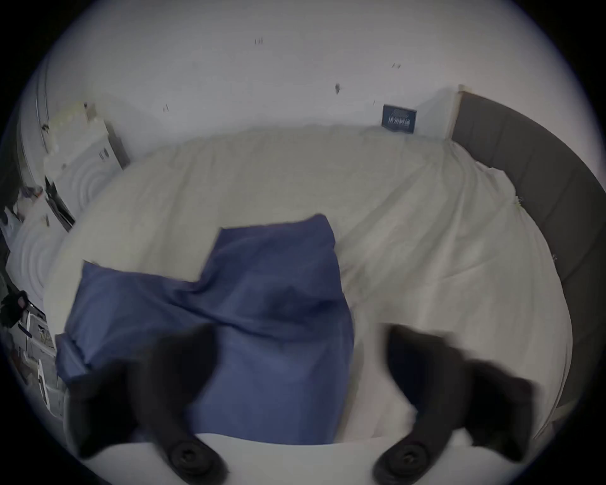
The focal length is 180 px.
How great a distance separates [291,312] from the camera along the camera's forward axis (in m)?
0.190

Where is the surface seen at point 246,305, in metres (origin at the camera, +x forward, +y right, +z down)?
(0.194, -0.066, 0.073)

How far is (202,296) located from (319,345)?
15.3 centimetres

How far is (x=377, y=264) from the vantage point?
20.1cm

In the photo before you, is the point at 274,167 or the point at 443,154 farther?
the point at 443,154

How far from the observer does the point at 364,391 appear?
4.77 inches

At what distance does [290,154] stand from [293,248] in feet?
0.980

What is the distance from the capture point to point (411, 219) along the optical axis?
243 mm

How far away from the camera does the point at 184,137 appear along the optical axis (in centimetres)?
69.8

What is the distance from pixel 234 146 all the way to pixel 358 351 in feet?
1.938

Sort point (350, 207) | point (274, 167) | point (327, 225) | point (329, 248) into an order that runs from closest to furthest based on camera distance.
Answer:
point (329, 248), point (327, 225), point (350, 207), point (274, 167)

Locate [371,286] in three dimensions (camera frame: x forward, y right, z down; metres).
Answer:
(0.184, 0.075, 0.048)

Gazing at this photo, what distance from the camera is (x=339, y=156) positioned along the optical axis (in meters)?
0.393

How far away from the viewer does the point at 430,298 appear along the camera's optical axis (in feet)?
0.559

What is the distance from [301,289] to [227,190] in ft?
0.820

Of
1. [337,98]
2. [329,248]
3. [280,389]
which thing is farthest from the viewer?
[337,98]

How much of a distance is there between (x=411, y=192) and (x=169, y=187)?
0.542 meters

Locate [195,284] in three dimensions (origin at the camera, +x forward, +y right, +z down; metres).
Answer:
(0.194, -0.135, 0.052)

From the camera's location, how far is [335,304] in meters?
0.175

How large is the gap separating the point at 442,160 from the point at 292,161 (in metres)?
0.441

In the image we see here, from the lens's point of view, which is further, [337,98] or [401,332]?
[337,98]

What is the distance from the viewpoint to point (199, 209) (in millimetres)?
288

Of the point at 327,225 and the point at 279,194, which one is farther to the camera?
the point at 279,194
